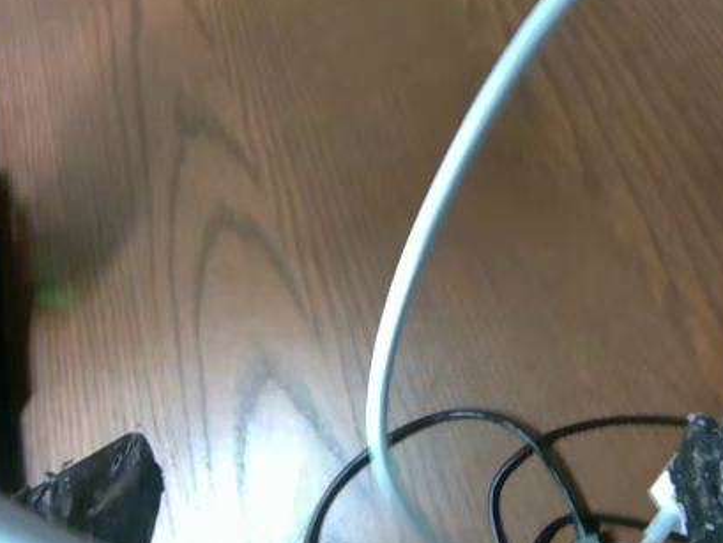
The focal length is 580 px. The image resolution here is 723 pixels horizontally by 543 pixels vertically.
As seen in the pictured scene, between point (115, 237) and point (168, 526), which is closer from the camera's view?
point (168, 526)

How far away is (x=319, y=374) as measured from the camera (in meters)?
0.333

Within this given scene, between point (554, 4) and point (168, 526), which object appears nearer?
point (168, 526)

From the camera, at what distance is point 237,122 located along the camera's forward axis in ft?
1.381

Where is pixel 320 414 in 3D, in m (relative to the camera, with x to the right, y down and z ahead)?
(-0.022, 0.080, 0.324)

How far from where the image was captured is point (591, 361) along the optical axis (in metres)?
0.293

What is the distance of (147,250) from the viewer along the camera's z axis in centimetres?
40.2

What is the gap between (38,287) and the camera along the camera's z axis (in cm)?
41.7

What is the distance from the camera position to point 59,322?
400 millimetres

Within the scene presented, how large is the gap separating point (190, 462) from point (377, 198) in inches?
7.57

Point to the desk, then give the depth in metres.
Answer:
(195,170), 0.415 metres

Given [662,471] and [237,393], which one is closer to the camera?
[662,471]

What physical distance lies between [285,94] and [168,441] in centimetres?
24.6

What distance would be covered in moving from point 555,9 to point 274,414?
1.027 feet

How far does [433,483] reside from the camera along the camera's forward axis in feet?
0.964

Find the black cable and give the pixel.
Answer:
(451, 416)

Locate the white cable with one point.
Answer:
(419, 236)

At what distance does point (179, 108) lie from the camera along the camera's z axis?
17.42 inches

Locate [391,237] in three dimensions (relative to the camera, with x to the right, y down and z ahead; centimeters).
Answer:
(1.9, -2.0, 35.2)

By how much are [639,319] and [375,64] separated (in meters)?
0.246
